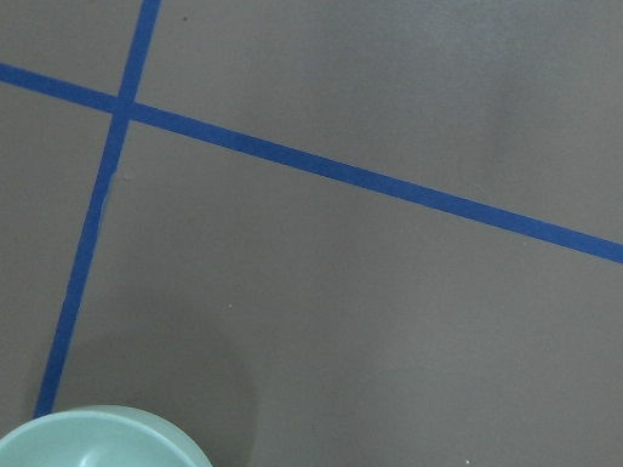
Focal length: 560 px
Could you estimate how far the surface at (321, 11) is from the camera? No need to be exact. 0.31 m
Less than 0.14 m between the lens and the surface at (512, 409)? no
What is the Euclidean distance between the surface at (512, 409) and the surface at (232, 430)? No need to be exact. 0.16 m
Estimate the distance from the camera to the surface at (121, 131). No need to be exact. 0.32 m
